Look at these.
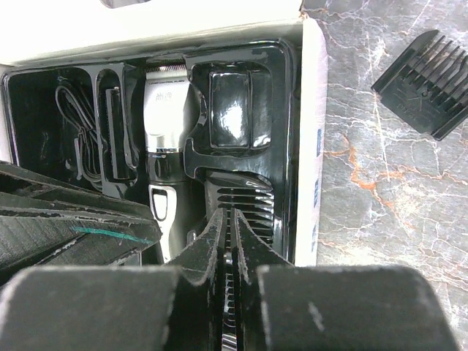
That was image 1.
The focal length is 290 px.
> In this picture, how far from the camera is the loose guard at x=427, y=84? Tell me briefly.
Somewhere near 15.6 cm.
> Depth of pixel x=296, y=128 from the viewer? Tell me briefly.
About 14.4 cm from the camera.
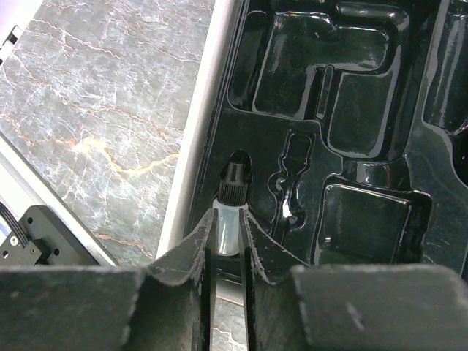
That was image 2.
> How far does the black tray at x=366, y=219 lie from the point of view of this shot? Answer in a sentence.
The camera is 15.3 cm from the black tray at x=366, y=219.
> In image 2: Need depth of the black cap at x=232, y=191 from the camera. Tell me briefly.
Roughly 16.2 cm from the viewpoint.
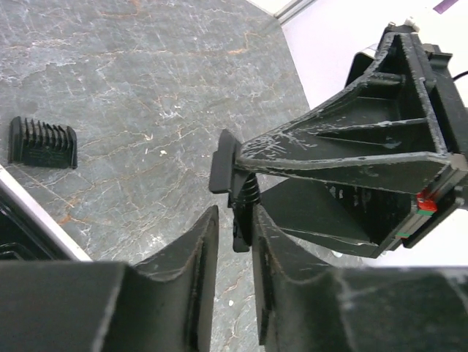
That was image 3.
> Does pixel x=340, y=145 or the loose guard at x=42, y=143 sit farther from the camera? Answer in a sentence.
I'd go with the loose guard at x=42, y=143.
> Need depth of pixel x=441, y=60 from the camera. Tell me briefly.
Roughly 15.5 cm.
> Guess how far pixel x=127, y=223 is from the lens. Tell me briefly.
28.7 cm.
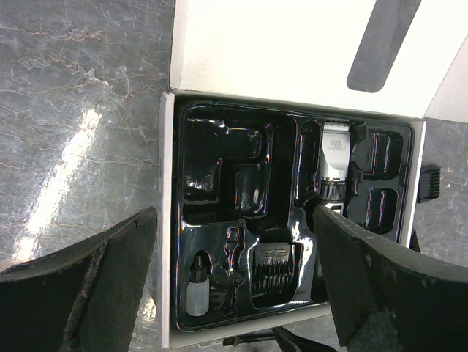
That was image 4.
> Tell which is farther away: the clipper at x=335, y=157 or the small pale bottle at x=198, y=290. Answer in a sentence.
I think the clipper.
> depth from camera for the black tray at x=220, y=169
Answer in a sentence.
The black tray at x=220, y=169 sits about 28.0 cm away.
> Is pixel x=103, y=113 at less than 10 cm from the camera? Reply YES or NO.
NO.
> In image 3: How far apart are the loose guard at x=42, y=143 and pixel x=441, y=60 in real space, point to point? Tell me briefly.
Somewhere around 28.8 cm.
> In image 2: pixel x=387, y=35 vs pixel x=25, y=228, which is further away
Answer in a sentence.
The farther one is pixel x=25, y=228.
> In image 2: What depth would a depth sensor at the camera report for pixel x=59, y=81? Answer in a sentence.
I'd estimate 26.7 cm.
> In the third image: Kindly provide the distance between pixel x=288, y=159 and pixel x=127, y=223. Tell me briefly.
Just about 21.6 cm.
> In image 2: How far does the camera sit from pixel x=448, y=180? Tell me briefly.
Close to 14.2 cm.
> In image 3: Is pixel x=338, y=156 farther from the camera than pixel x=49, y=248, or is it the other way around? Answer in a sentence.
Pixel x=49, y=248 is more distant.
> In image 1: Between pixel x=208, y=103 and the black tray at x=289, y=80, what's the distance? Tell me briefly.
About 6.1 cm apart.
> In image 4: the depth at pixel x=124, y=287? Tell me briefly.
Depth: 10.6 cm.
